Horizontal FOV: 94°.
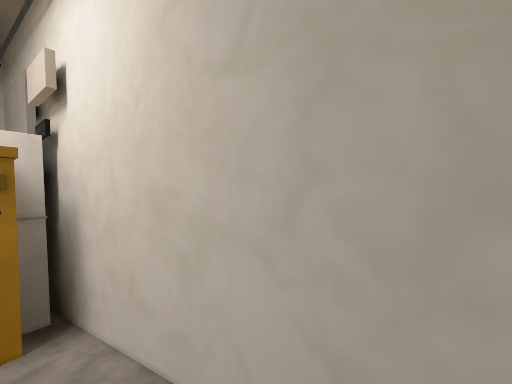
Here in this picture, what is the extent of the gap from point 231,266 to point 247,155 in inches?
25.80

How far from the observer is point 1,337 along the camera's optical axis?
6.997ft

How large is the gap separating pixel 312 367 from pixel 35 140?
364.3 centimetres

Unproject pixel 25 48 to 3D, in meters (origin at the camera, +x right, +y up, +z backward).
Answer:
(-3.600, 2.241, -3.756)

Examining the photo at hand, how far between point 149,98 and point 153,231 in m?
1.034

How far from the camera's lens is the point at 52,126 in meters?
3.120

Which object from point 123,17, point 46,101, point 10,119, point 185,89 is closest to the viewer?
point 185,89

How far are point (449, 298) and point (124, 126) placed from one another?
7.876 feet

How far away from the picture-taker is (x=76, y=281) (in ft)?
9.032

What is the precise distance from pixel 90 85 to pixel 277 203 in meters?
2.463

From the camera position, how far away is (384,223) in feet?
3.145

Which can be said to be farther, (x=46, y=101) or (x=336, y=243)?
(x=46, y=101)

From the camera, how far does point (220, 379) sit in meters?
1.486

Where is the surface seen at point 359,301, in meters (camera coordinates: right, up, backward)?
(0.438, -0.463, -1.017)

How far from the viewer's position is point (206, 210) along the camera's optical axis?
5.023ft

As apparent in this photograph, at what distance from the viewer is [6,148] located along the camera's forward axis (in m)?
2.214

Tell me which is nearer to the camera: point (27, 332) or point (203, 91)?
point (203, 91)

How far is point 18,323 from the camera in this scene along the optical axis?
7.304ft

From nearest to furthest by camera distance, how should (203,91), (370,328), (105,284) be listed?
(370,328) < (203,91) < (105,284)

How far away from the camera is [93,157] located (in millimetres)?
2448

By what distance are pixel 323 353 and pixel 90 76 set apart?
10.126ft

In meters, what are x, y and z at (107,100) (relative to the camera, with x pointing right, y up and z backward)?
(-1.394, 0.859, -2.258)
